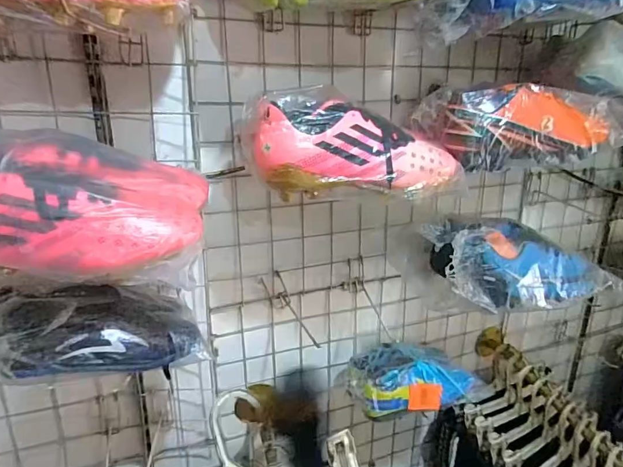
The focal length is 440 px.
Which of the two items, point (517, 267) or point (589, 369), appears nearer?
point (517, 267)

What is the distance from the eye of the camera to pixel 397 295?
0.790 meters

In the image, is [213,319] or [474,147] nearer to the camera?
[474,147]

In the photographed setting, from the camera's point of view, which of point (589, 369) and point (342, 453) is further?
point (589, 369)

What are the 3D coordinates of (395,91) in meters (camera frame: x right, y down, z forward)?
(0.133, -0.223, 0.663)

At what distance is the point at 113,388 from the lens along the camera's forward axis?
679 mm

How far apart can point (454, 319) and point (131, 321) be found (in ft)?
2.006

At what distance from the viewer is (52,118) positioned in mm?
538

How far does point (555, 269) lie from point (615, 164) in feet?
1.322

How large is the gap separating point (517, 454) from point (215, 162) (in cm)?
71.6

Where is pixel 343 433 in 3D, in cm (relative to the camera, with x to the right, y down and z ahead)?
(4.0, 22.9, 51.1)

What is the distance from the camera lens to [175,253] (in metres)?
0.426

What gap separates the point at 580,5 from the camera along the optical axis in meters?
0.505

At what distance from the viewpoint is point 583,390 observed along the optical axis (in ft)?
3.439

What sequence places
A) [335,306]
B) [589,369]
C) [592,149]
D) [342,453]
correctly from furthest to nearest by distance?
1. [589,369]
2. [335,306]
3. [592,149]
4. [342,453]

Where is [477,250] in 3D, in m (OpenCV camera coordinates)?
(0.237, 0.023, 0.605)

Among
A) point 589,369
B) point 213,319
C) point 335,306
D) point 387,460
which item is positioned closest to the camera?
point 213,319

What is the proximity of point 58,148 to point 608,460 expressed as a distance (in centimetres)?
89.9

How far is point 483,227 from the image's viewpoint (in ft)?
1.978

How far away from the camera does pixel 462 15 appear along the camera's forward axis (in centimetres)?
52.2

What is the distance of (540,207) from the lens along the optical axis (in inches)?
32.78

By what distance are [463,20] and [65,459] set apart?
2.754 feet

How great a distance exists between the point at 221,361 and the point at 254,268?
16.5cm
